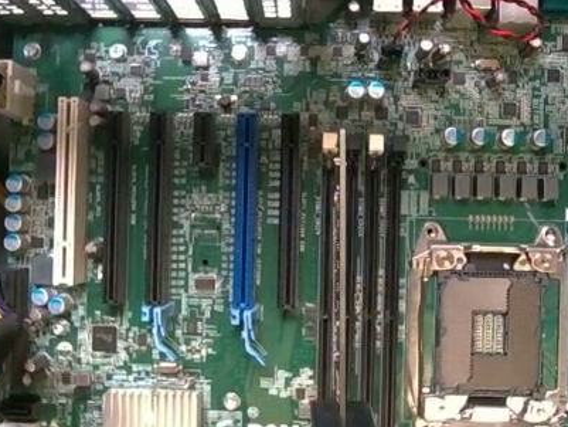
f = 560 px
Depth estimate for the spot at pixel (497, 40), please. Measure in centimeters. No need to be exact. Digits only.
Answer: 26
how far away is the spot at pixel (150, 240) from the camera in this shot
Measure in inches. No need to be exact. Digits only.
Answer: 10
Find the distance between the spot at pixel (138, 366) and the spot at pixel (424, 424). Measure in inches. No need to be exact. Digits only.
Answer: 5
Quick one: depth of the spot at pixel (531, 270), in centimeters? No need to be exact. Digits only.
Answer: 26
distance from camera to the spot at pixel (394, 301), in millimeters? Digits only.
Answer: 259
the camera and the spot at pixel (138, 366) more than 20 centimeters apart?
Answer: Yes.
